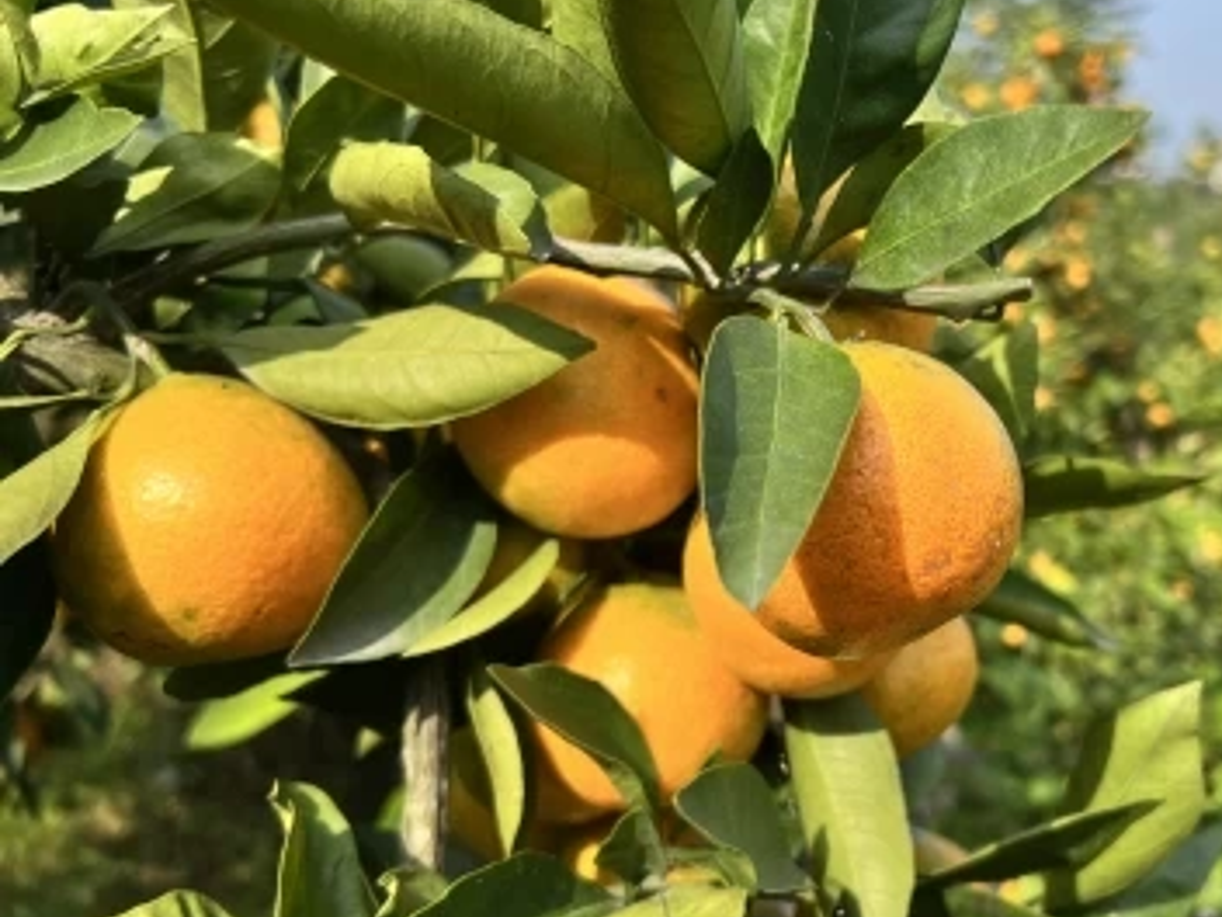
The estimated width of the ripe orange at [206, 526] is 3 inches.
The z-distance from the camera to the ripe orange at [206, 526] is 24 inches.
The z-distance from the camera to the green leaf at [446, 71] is 22 inches.
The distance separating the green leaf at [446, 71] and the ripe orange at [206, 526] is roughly 5 inches.
